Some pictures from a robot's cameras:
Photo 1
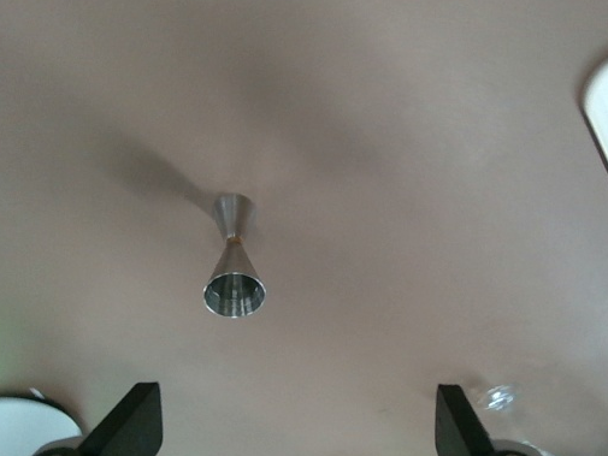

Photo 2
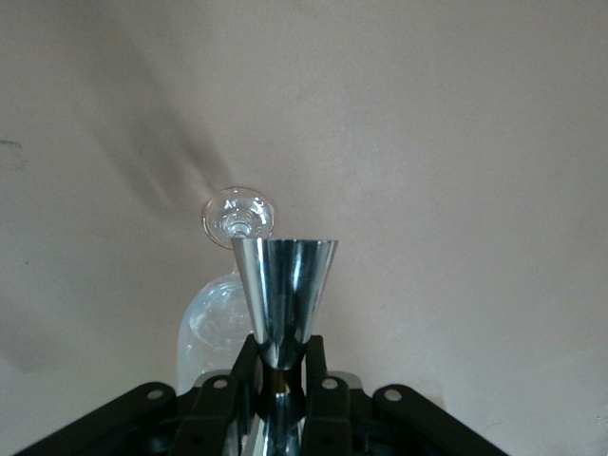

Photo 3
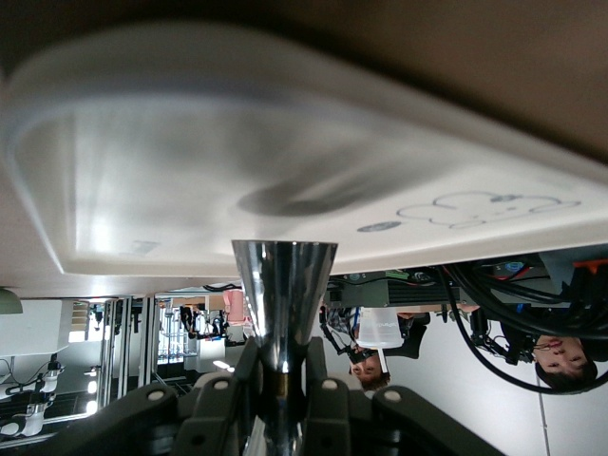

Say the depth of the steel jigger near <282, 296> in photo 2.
0.122 meters
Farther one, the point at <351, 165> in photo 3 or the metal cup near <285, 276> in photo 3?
the metal cup near <285, 276> in photo 3
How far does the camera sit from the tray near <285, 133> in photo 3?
0.077 meters
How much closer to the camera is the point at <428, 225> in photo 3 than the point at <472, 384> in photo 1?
0.509 meters
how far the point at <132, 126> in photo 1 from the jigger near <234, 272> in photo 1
0.150 meters
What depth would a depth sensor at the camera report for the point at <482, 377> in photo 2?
0.591 meters
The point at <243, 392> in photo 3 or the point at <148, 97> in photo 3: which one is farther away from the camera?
the point at <243, 392> in photo 3
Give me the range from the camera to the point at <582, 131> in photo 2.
0.355 meters
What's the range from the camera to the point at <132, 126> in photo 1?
0.389 meters
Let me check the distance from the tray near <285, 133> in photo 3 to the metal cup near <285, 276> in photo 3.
0.056 meters
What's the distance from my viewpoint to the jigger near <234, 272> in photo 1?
0.355 meters
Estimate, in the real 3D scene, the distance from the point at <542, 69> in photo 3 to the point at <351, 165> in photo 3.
0.046 meters
